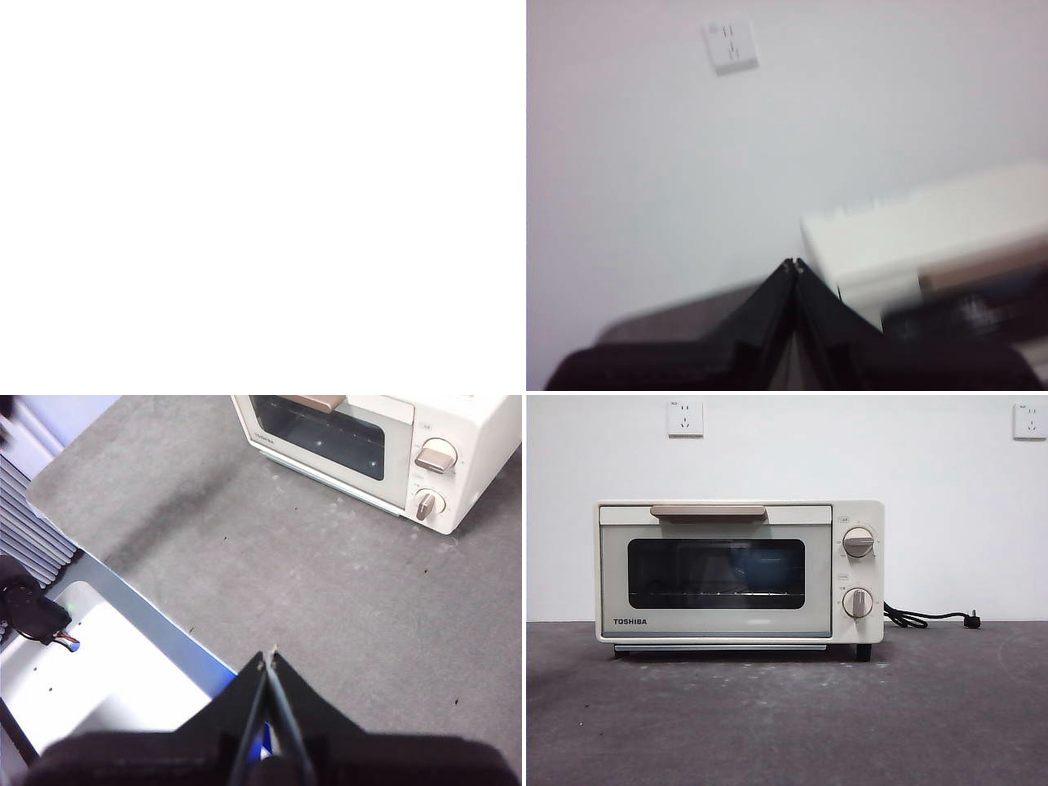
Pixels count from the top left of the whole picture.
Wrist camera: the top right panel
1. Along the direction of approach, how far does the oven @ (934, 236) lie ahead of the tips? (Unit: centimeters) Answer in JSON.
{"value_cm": 23.4}
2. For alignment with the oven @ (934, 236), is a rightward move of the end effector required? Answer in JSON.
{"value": true}
